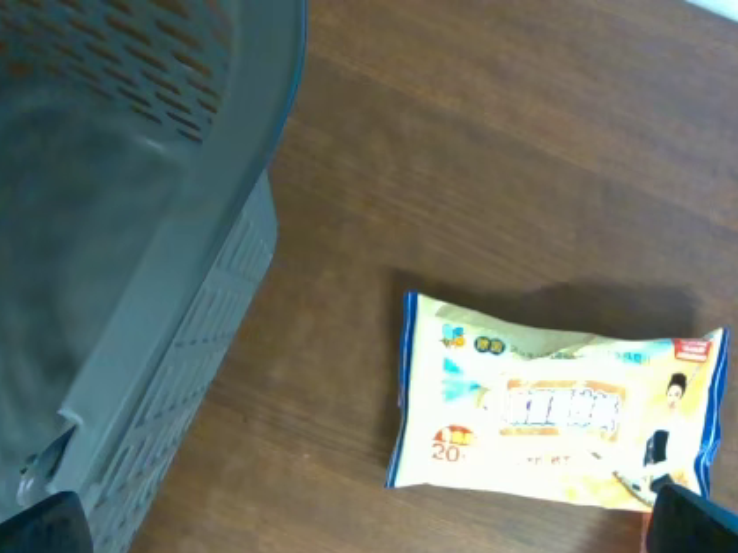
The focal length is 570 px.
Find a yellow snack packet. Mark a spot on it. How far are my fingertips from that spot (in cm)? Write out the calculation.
Where the fingertips would meet: at (367, 520), depth ≈ 9.5 cm
Yellow snack packet: at (566, 416), depth ≈ 38.4 cm
Forward = object depth - fingertip depth = 38.4 - 9.5 = 28.9 cm
Right of the fingertips ≈ 13.1 cm
Down from the fingertips ≈ 3.2 cm
Straight-line distance = √(forward² + right² + down²) = √(28.9² + 13.1² + 3.2²) = 31.9 cm
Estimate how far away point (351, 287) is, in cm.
42.5
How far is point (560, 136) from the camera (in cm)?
43.0
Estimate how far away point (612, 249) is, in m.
0.43
